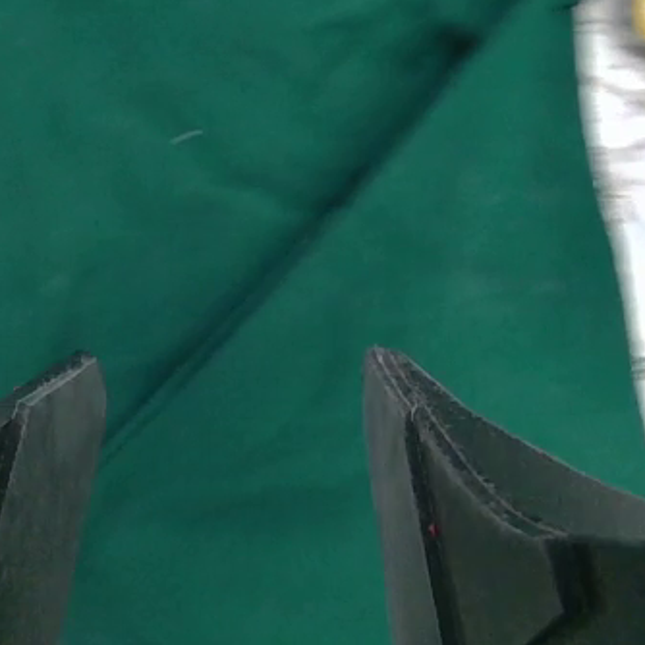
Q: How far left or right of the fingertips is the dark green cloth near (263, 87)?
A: I'd say 0.007 m to the right.
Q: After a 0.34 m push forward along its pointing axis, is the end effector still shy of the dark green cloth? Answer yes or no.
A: No
